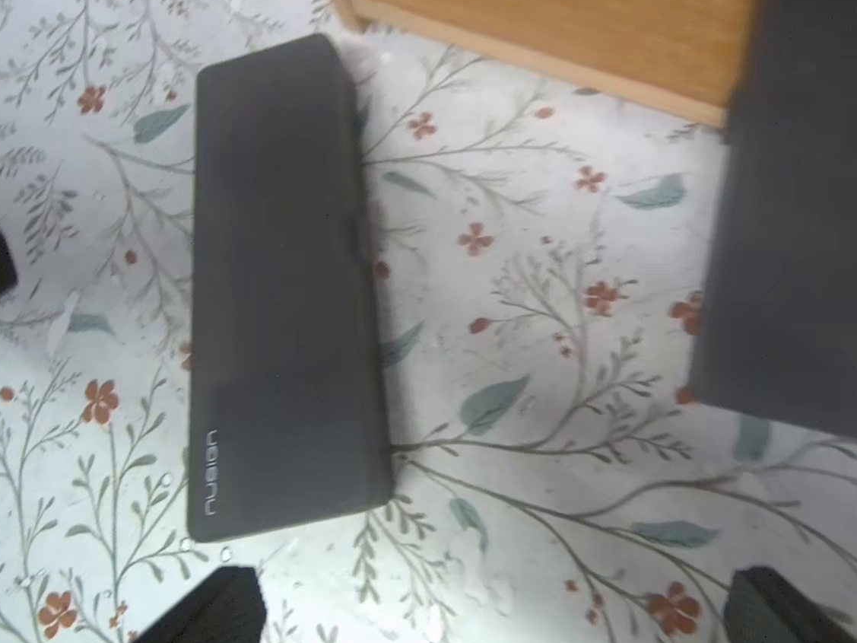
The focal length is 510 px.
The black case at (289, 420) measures eight centimetres across.
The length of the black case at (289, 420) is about twenty centimetres.
